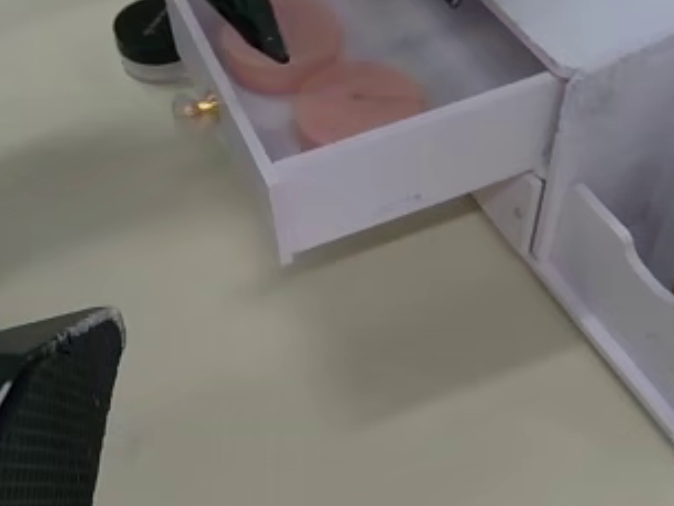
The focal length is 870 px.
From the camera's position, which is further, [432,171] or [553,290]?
[553,290]

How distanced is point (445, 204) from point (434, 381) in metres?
0.102

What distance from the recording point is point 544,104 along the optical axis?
0.334 meters

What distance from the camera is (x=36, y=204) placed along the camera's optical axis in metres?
0.435

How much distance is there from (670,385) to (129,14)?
1.143ft

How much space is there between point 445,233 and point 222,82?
0.142m

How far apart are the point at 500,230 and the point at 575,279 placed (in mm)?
56

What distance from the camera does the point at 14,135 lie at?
467 mm

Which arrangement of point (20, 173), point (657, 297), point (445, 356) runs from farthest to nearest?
point (20, 173) > point (445, 356) > point (657, 297)

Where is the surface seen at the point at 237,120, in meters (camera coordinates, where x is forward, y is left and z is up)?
(0.321, 0.037, 0.049)

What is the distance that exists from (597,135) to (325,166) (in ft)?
0.378

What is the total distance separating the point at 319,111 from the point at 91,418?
0.271 metres

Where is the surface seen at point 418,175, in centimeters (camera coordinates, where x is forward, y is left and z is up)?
(33.1, -3.1, 3.0)

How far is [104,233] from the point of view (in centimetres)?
42.2

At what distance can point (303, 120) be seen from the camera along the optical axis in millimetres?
352

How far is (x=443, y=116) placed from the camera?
12.36 inches

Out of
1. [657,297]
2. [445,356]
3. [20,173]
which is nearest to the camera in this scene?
[657,297]

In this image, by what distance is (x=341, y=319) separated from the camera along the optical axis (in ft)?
1.284

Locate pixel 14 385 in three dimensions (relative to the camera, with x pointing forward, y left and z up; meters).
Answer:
(0.072, 0.027, -0.011)

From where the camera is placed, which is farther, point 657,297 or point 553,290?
point 553,290

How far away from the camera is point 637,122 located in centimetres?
34.8

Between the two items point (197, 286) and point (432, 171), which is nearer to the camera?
point (432, 171)

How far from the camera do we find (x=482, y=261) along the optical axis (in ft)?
1.351
